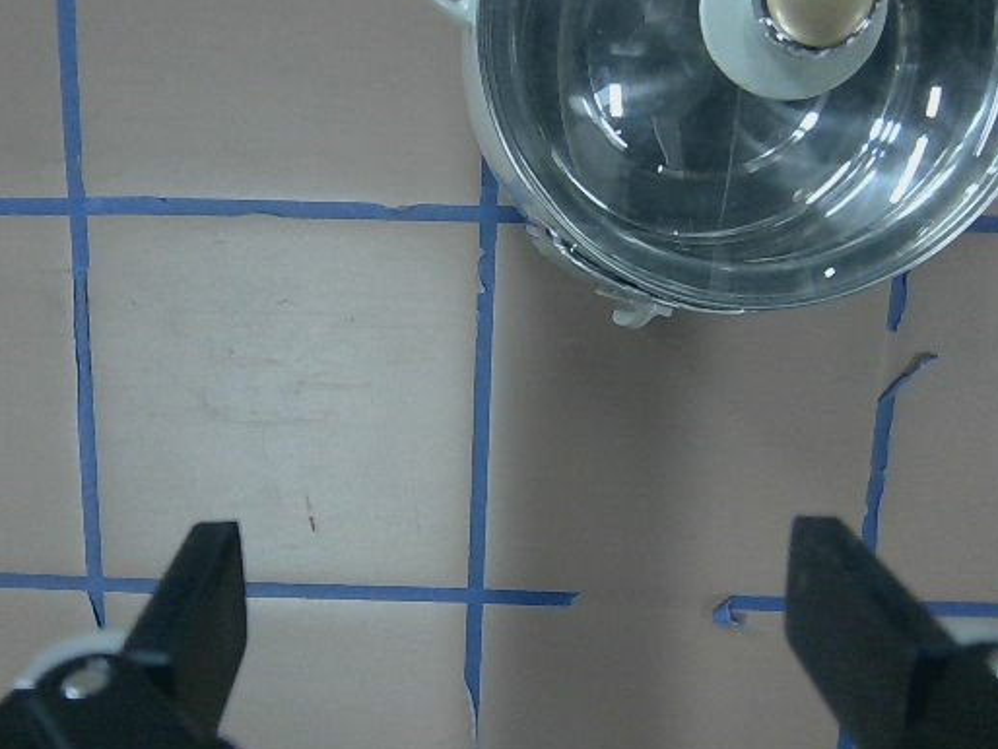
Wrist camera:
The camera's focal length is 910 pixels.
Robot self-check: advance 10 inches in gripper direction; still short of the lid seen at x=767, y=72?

no

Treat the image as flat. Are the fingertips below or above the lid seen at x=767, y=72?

below

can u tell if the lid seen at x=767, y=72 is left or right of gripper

right

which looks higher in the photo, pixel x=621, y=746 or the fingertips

the fingertips

